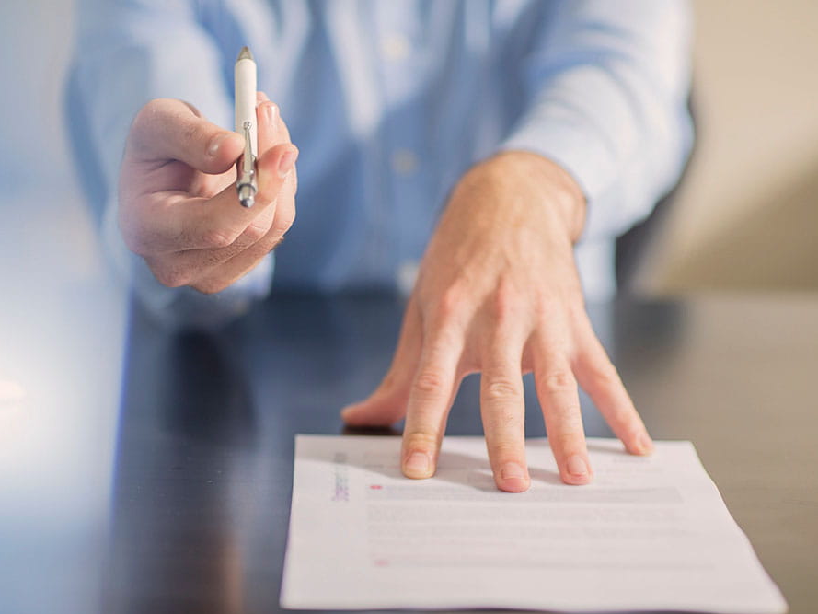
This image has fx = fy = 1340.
(1) Width across the pen near [245, 124], please.
Solution: 0.4 inches
(2) What's the camera depth reading for the pen clip near [247, 169]?
(A) 25.0 inches
(B) 37.6 inches
Solution: (A)
(3) How far away does the pen near [245, 124] sit from the point where this was shot?
(A) 25.1 inches
(B) 15.3 inches
(C) 9.3 inches
Solution: (A)
